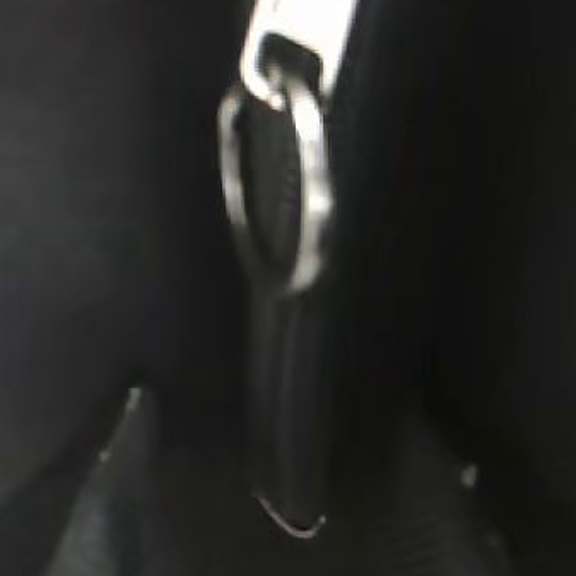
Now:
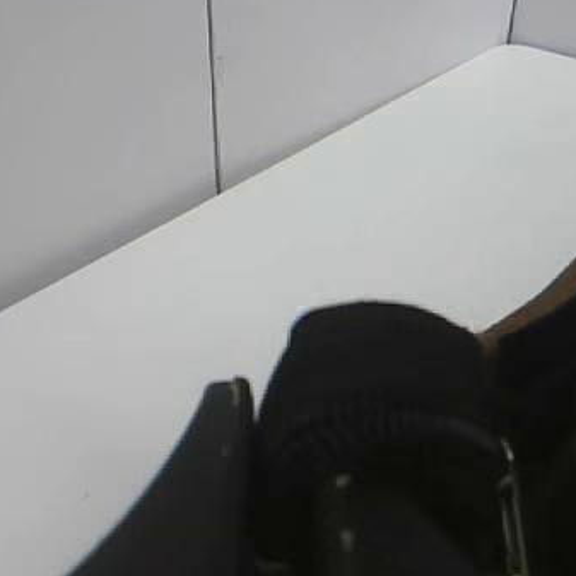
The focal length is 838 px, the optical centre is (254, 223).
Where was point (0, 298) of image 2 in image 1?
out of view
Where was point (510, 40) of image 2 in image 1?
out of view
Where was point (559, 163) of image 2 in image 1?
out of view
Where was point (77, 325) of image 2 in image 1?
out of view
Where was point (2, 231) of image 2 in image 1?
out of view
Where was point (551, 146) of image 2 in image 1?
out of view
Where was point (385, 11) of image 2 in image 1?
out of view
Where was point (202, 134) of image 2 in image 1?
out of view
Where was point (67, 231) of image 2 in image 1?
out of view
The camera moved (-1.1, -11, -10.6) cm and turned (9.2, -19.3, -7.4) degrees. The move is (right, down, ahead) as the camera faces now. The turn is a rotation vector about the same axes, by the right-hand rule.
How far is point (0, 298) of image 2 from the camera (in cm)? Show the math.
In image 1: out of view, so can't triangulate
Estimated depth ≈ 52.0 cm
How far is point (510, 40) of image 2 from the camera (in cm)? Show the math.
In image 1: out of view, so can't triangulate
Estimated depth ≈ 90.3 cm
